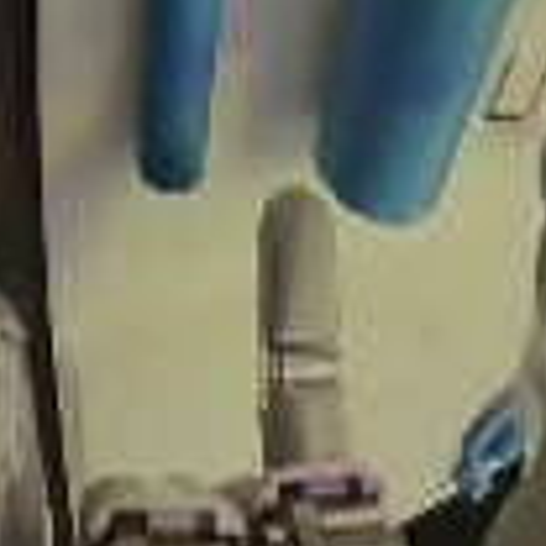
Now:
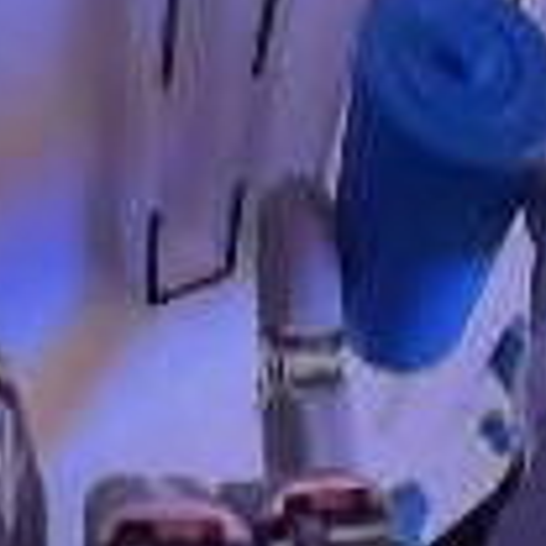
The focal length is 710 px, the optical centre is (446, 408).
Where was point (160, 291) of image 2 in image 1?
[487, 112]
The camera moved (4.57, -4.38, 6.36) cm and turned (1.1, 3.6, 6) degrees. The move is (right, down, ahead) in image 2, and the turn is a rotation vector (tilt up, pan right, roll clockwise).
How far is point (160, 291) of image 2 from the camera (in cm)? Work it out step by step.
Same point in image 1: (487, 112)
Lens distortion: too large to triangulate
Depth ≈ 12.4 cm
